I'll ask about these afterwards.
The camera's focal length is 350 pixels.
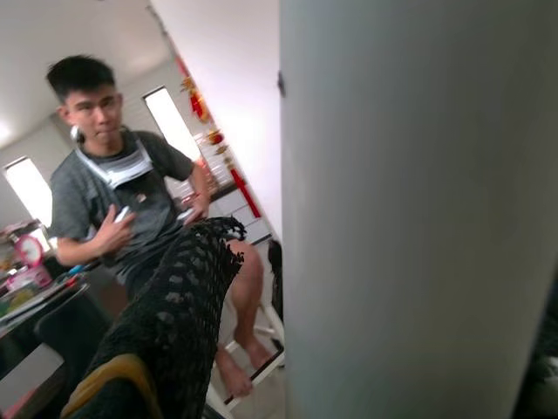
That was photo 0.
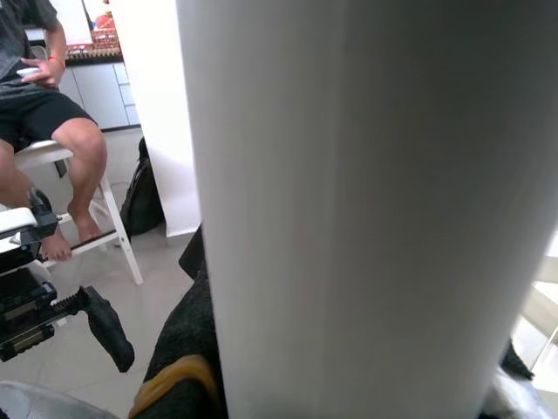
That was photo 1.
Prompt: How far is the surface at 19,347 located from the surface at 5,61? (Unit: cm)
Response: 114.5 cm

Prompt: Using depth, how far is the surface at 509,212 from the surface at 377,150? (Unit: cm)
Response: 1.9 cm

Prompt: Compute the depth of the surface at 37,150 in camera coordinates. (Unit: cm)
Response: 105.0 cm

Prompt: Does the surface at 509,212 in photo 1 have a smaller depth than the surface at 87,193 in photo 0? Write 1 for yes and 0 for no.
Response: 1

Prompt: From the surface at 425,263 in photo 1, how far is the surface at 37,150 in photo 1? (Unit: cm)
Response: 126.5 cm

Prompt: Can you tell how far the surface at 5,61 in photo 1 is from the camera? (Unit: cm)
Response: 102.1 cm

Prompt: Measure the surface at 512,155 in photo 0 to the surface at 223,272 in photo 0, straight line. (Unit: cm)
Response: 6.7 cm

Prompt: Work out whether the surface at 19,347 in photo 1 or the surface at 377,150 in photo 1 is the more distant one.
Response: the surface at 19,347 in photo 1

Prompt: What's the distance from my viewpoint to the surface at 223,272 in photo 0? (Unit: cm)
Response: 8.7 cm

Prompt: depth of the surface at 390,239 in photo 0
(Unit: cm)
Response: 4.1 cm

